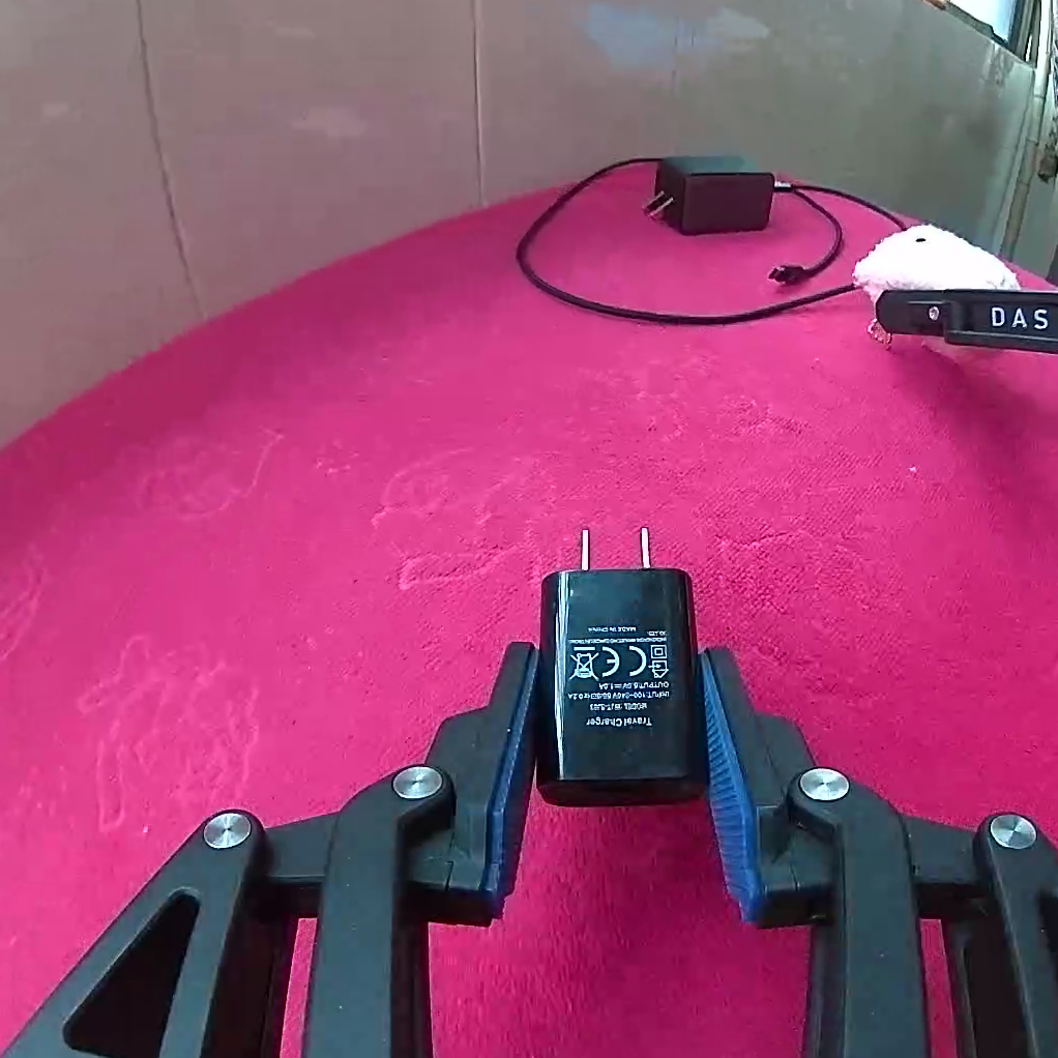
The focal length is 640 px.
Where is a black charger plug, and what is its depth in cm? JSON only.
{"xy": [620, 691], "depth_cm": 10.7}
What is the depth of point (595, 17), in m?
0.348
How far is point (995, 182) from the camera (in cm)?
139.3
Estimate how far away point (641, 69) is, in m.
0.408
